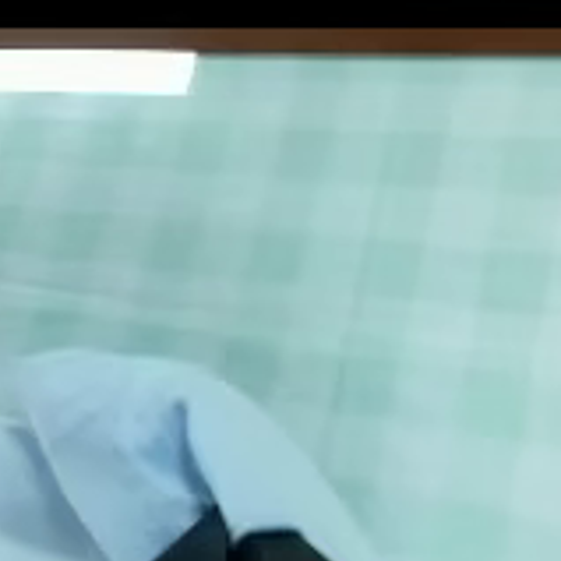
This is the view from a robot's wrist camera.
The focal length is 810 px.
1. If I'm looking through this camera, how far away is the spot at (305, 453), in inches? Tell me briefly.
The z-distance from the camera to the spot at (305, 453) is 19.4 inches.
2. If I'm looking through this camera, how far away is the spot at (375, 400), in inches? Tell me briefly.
The z-distance from the camera to the spot at (375, 400) is 19.4 inches.
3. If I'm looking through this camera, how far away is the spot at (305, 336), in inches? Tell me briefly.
The z-distance from the camera to the spot at (305, 336) is 20.5 inches.
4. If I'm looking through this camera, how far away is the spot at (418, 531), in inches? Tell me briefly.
The z-distance from the camera to the spot at (418, 531) is 18.1 inches.
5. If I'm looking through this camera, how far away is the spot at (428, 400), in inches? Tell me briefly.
The z-distance from the camera to the spot at (428, 400) is 19.1 inches.
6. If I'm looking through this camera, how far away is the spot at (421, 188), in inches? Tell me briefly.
The z-distance from the camera to the spot at (421, 188) is 20.9 inches.
